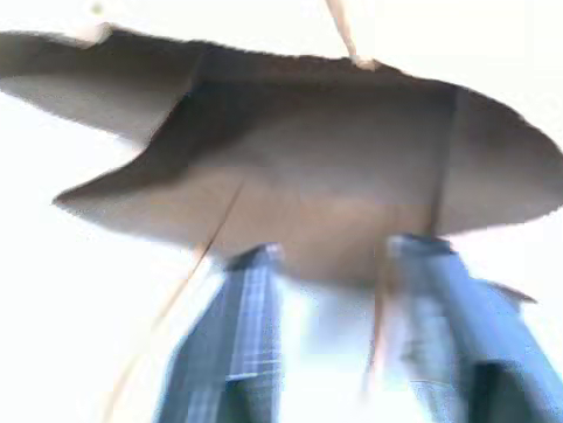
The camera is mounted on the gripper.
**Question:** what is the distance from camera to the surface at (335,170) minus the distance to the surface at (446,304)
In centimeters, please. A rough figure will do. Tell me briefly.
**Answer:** The front-to-back separation from the surface at (446,304) back to the surface at (335,170) is 11 cm.

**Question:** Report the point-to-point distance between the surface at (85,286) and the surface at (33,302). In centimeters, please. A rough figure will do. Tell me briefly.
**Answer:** The surface at (33,302) lies at a distance from the surface at (85,286) of about 2 cm.

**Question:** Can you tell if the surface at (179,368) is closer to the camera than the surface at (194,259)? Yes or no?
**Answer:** yes

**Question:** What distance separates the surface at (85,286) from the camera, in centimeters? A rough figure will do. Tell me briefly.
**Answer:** The camera sees the surface at (85,286) at a depth of 18 cm.

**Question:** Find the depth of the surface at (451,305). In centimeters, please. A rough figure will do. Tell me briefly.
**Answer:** From the viewpoint of this photo, the surface at (451,305) is 7 cm away.

